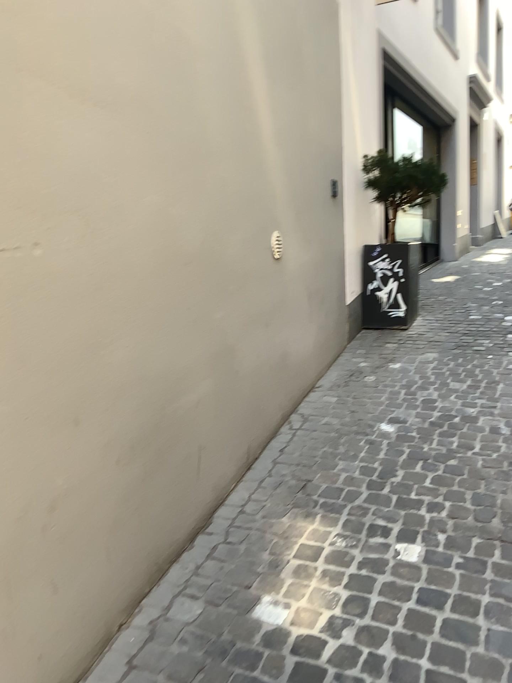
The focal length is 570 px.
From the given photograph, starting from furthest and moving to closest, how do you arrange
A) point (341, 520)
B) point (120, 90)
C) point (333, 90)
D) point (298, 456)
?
point (333, 90), point (298, 456), point (341, 520), point (120, 90)

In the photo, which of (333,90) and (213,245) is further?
(333,90)

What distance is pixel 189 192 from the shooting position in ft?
7.20

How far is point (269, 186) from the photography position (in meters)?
3.05

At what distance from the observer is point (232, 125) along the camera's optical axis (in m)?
2.58

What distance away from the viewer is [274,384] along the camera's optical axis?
3127 mm

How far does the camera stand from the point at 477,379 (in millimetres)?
3707

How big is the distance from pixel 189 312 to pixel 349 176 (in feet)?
10.1

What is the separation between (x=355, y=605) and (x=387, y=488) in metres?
0.74

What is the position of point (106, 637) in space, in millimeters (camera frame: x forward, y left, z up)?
(1735, 459, -910)

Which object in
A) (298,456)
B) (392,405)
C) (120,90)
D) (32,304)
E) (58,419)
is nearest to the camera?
(32,304)

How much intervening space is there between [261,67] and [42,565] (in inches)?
98.7

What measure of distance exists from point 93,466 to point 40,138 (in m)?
0.91

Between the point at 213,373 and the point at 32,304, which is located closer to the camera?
the point at 32,304

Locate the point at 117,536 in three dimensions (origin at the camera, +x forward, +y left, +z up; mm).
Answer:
(1780, 438, -616)

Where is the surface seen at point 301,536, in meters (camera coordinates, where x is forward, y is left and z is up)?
(2.18, -0.17, -0.75)

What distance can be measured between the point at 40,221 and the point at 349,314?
374 cm

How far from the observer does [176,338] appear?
2111mm

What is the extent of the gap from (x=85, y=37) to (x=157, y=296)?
2.65ft

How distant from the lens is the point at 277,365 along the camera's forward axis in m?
3.17

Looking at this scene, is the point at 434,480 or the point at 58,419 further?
the point at 434,480

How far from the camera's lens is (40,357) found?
4.76 ft

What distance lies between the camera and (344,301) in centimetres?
474
